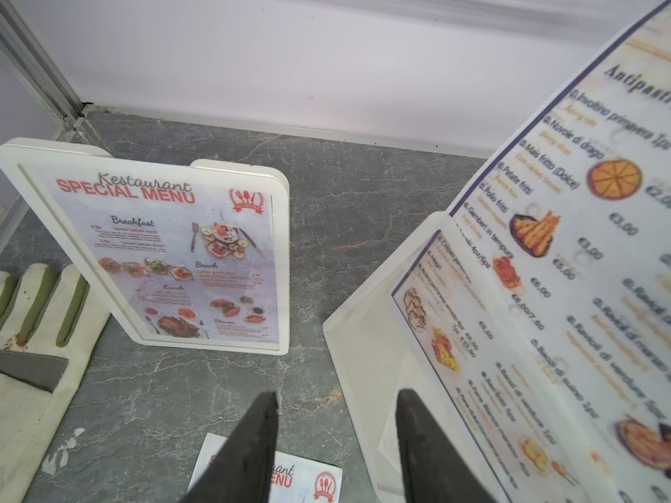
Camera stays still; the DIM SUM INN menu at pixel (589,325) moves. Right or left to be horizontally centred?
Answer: left
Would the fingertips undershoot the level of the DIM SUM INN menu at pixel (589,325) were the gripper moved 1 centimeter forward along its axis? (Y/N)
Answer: Y
